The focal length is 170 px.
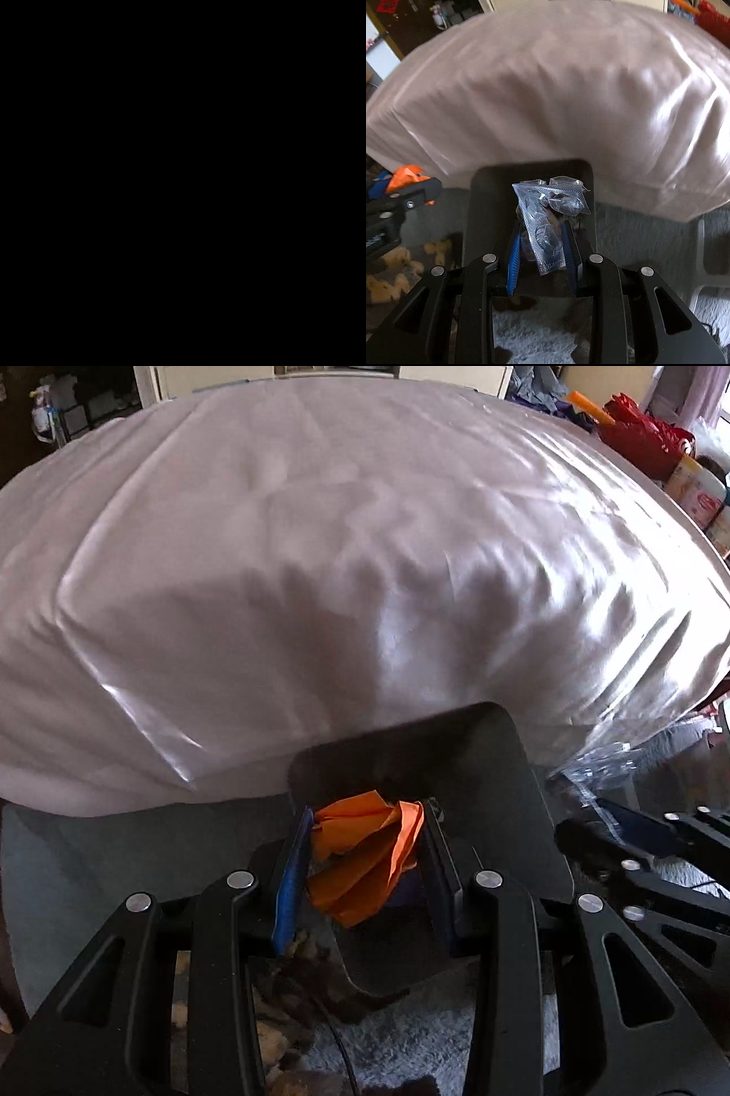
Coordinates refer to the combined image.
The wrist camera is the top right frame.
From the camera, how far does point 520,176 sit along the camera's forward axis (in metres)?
0.261

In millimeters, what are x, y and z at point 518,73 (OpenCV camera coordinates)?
(-23, -92, 122)

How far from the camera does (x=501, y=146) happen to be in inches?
8.92

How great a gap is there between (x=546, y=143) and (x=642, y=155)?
119 millimetres

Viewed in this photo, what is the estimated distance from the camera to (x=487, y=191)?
25.7cm

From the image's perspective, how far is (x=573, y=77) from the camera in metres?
0.118

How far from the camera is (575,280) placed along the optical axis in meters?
0.068

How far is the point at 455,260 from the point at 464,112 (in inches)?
15.99

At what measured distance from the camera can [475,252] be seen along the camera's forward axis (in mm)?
224

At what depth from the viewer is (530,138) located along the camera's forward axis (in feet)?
0.682

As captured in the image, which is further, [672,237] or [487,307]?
[672,237]

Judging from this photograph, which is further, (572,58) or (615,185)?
(615,185)

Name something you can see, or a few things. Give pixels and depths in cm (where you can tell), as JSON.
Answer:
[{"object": "clear plastic blister wrapper", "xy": [549, 218]}, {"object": "grey fluffy rug", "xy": [639, 232], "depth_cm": 39.5}]

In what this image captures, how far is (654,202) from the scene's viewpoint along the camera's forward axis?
10.19 inches

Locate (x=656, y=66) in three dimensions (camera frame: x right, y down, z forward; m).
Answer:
(0.089, -0.093, 0.096)

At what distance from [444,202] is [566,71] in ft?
1.842

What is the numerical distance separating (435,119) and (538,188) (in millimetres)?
186

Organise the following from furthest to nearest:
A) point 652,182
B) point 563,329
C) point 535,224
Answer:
point 563,329 > point 652,182 > point 535,224
